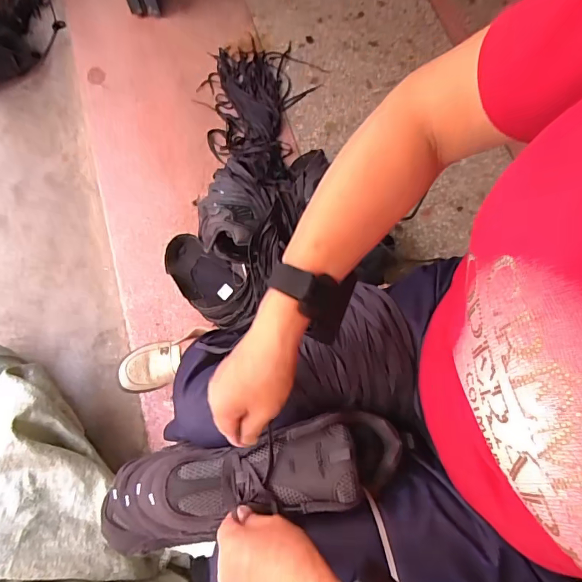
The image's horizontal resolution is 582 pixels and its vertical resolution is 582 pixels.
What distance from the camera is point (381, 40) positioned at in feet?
4.149

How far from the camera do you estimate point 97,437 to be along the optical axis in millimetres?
886

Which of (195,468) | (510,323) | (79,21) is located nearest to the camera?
(510,323)

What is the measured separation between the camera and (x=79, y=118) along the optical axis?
115.1 centimetres

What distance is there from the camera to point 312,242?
31.2 centimetres

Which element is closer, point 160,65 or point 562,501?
point 562,501

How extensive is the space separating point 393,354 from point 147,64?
46.02 inches

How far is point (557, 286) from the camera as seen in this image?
0.178 metres

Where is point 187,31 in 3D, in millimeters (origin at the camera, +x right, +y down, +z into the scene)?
(-289, -726, 1229)

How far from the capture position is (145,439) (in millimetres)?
869

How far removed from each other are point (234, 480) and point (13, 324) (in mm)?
825

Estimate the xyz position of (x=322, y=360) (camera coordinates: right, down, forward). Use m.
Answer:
(0.033, 0.073, 0.429)

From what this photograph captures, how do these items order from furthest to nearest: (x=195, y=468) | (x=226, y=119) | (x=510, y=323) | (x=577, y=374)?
(x=226, y=119)
(x=195, y=468)
(x=510, y=323)
(x=577, y=374)

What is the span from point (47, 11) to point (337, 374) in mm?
1442

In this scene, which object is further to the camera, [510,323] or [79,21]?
[79,21]

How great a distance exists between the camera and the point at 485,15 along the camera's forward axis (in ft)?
4.497

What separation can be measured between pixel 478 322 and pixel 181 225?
90.3 cm

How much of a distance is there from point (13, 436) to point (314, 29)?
4.167 feet

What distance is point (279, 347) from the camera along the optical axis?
32.3cm

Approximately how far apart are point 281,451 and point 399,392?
0.141 m

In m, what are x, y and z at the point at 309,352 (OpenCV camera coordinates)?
(0.019, 0.064, 0.428)

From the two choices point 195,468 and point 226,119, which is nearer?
point 195,468

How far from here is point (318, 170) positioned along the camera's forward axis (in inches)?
32.96
